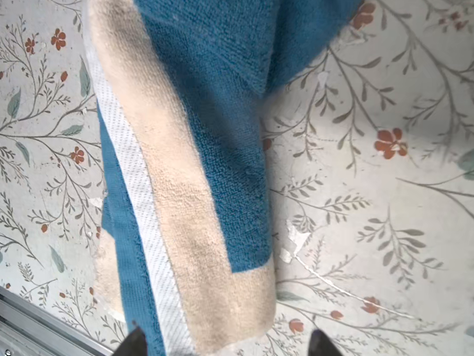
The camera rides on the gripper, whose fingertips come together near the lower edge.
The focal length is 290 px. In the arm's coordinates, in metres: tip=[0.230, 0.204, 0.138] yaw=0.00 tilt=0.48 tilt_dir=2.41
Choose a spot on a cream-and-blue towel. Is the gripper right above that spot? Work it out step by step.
Cream-and-blue towel: at (217, 7)
Where the gripper would land: (288, 225)
Offset right in the image ≈ -0.025 m
Offset up in the image ≈ 0.119 m
Image right, in the arm's axes = (cos(yaw), sin(yaw)) = (cos(0.00), sin(0.00)) = (1.000, 0.000)
Image up, in the arm's axes = (-sin(yaw), cos(yaw)) = (0.000, 1.000)
Move = offset right · image right + offset up · image up = -0.025 · (1.000, 0.000) + 0.119 · (0.000, 1.000) = (-0.025, 0.119) m
New position = tip + move = (0.230, 0.204) + (-0.025, 0.119) = (0.205, 0.323) m
Length of the move = √((-0.025)² + 0.119²) = 0.122 m
Lined up (within 0.02 m)? 0.122 ≥ 0.02, so no
